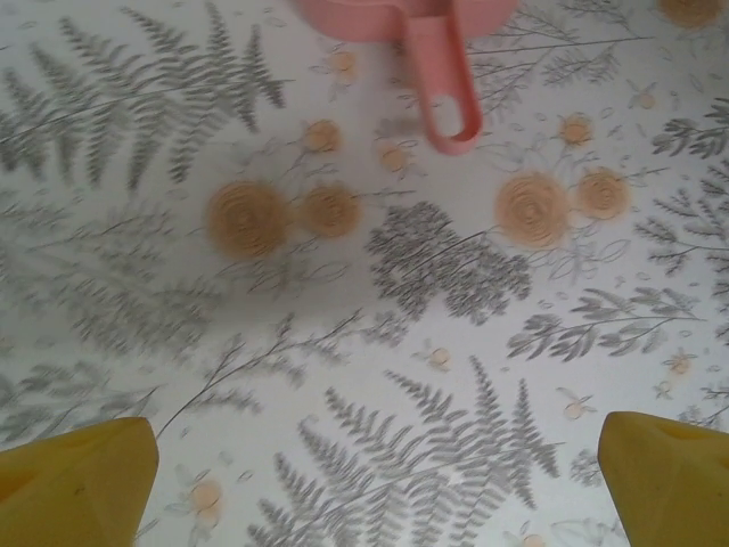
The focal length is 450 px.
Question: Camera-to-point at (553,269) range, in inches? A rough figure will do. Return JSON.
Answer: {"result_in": 9}

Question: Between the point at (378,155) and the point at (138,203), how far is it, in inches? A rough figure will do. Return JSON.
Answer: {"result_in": 5}

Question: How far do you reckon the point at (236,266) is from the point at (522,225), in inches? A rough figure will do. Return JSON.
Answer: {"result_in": 6}

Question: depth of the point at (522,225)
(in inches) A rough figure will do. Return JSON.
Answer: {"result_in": 9}

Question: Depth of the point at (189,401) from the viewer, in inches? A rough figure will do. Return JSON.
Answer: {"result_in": 8}

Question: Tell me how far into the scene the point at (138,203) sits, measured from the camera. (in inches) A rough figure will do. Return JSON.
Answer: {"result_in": 8}

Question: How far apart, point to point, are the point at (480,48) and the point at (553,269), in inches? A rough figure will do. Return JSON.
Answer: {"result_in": 5}

